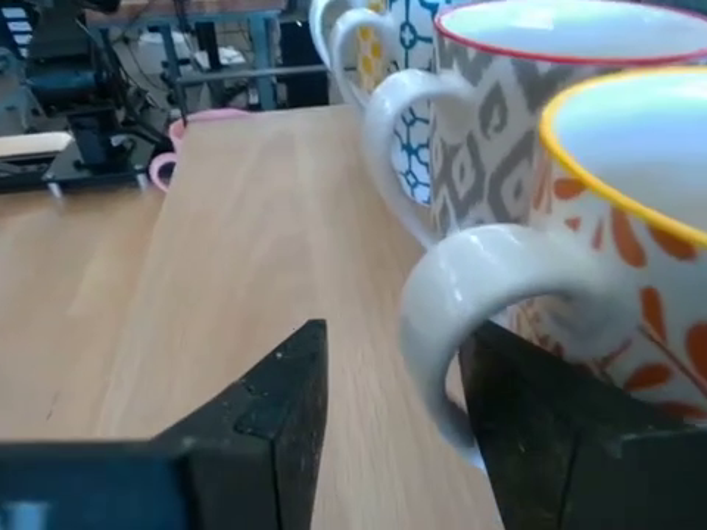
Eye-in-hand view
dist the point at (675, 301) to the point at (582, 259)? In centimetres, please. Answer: 1.5
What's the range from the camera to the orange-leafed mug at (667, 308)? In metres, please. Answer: 0.069
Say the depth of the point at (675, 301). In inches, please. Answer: 2.7
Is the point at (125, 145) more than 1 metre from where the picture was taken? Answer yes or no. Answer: no
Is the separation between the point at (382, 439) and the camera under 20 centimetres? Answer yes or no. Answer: yes
